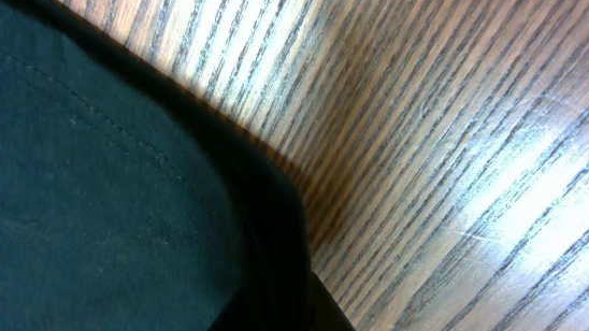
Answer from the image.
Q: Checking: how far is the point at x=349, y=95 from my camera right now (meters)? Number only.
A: 0.086
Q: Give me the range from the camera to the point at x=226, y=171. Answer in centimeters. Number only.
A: 9.7
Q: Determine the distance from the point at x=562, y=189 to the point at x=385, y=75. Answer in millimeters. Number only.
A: 52
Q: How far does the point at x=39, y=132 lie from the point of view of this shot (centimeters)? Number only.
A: 10.0
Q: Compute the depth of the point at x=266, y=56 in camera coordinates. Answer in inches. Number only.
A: 3.4
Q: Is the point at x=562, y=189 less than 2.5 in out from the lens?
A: Nope
